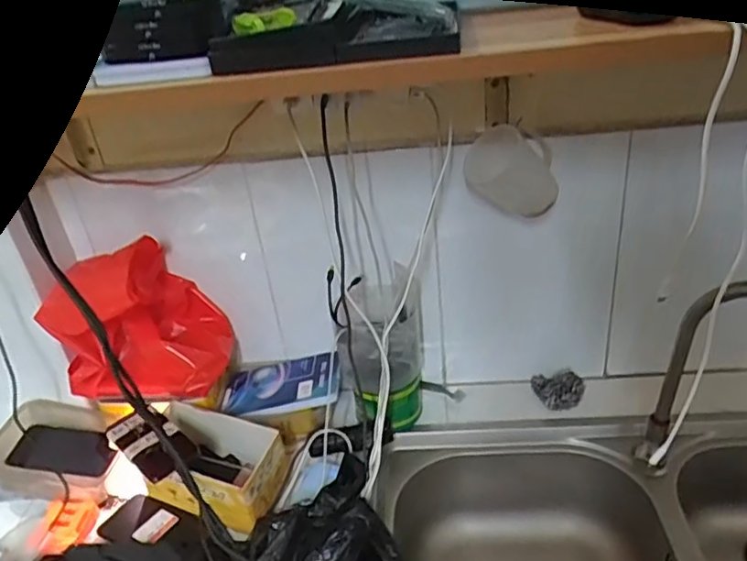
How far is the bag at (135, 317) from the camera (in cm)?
84.0
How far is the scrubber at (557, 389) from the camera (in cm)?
90.8
